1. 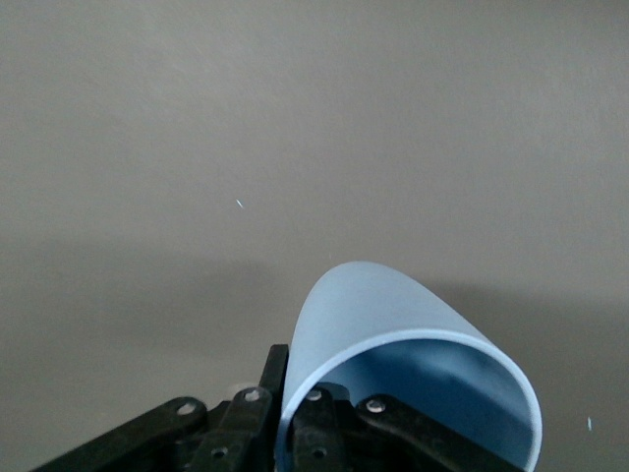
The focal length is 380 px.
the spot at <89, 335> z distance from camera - 39 cm
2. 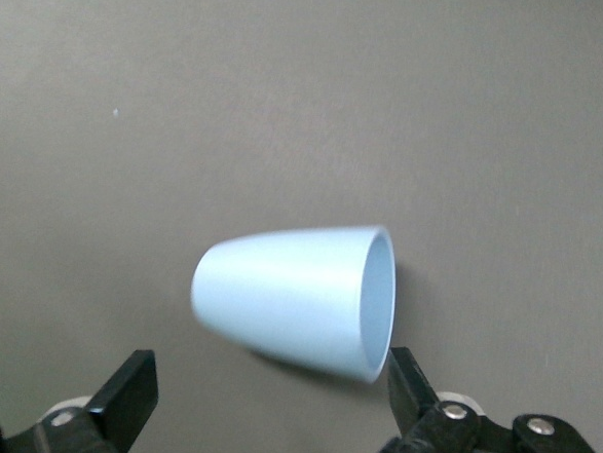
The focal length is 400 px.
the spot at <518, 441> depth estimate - 10 cm
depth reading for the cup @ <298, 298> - 21 cm
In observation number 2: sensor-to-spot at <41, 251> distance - 35 cm
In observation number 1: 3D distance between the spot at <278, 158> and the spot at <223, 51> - 11 cm
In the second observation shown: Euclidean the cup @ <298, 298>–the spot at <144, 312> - 15 cm
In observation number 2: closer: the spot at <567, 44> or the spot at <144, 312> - The spot at <567, 44>
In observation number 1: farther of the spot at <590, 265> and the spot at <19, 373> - The spot at <19, 373>
